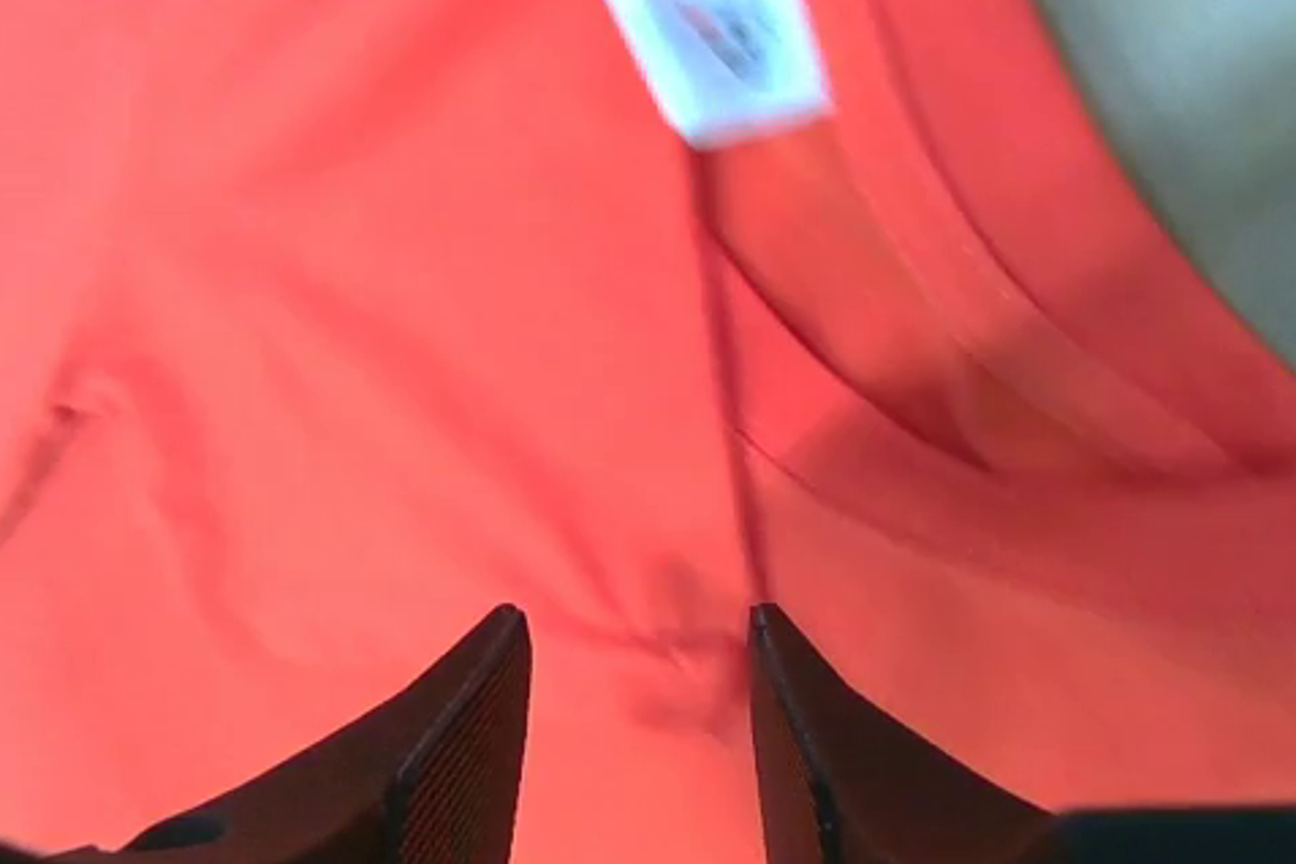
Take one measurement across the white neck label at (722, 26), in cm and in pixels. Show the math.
Real span ≈ 2.5 cm
Edge pixels: (634, 54), (802, 1)
Span in pixels = sqrt((802 - 634)^2 + (54 - 1)^2) = 176 px
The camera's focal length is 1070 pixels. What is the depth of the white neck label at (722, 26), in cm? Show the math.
Depth = focal length * real span / span in pixels = 1070 * 2.5 / 176 = 15.2 cm
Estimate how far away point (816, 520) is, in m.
0.181
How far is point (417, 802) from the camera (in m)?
0.087
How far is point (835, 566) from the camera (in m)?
0.183
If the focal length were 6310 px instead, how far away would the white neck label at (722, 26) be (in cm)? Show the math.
Depth = focal length * real span / span in pixels = 6310 * 2.5 / 176 = 89.6 cm
